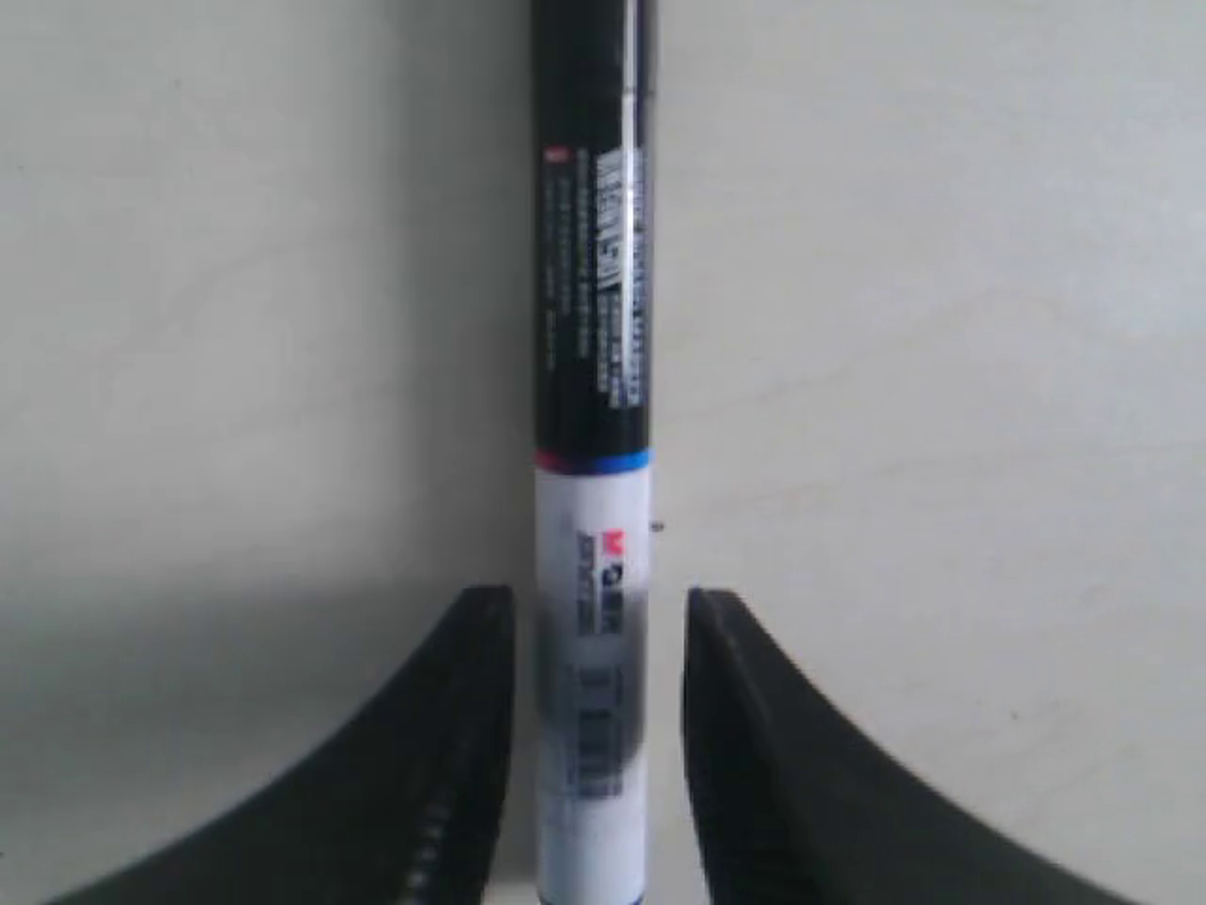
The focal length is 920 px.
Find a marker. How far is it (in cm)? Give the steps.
Position in the image: (594, 378)
Opposite edges: (536, 452), (651, 452)
Size in the image = 651 - 536 = 115 px
True size ≈ 1.5 cm
Depth = focal length · true size / size in the image = 920 · 1.5 / 115 = 12.0 cm
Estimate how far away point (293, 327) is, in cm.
12.3
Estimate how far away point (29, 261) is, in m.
0.117
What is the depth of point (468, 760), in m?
0.086
